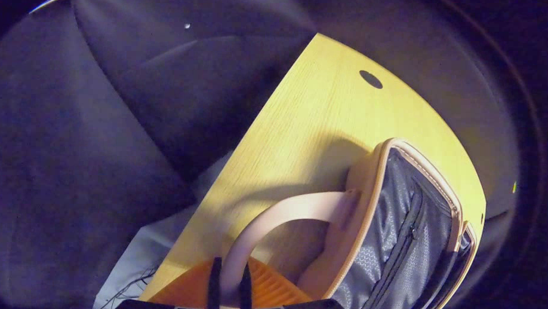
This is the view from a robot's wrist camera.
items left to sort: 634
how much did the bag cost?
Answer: i can't tell what the bag cost from a photo.
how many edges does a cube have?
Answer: a cube has 12 edges.
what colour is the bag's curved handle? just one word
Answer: pink
Tell me the distance from the viewpoint to point [200, 269]. Answer in centimeters.
Answer: 9.2 cm
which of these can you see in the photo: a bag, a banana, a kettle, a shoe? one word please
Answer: bag
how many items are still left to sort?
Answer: there are 634 items left to sort.
depth of the handle @ [267, 218]
Answer in centimeters.
Answer: 11.7 cm
How far is point [273, 238] from point [200, 269]? Answer in centimeters.
Answer: 7.7 cm
Distance from point [290, 226] to the handle @ [267, 218]? Answer in centimeters.
Answer: 5.5 cm
